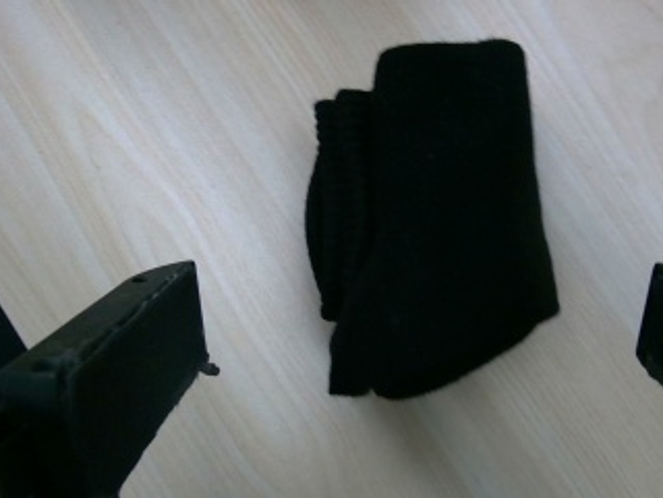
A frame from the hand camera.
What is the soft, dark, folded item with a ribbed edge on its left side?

It looks like a folded black sock or pair of socks.

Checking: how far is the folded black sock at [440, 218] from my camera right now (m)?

The depth is 0.121 m.

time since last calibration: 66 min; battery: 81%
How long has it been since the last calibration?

66 minutes

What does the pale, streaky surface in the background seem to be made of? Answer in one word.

Wood

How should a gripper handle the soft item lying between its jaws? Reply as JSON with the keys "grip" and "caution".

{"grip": "close the jaws gently around the folded fabric", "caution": "lift slowly so it does not unfold"}

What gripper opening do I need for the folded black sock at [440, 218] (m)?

Just about 0.077 m.

